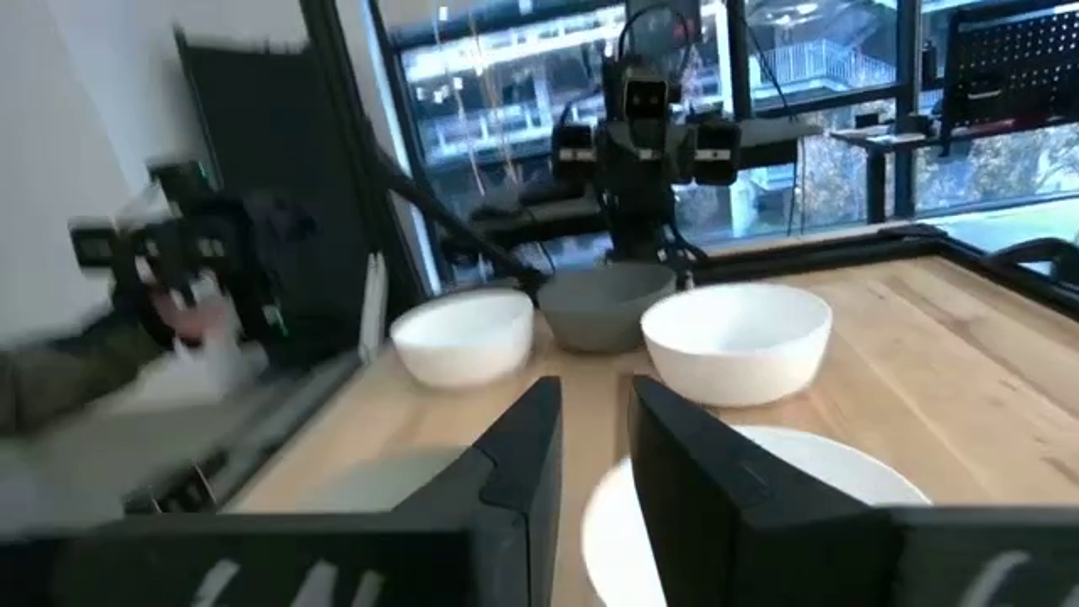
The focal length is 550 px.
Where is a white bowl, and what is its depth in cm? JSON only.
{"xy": [735, 336], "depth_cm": 53.2}
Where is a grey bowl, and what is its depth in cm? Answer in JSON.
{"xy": [601, 317], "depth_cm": 56.2}
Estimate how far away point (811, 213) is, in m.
3.002
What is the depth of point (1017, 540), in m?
0.035
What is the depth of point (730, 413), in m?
0.441
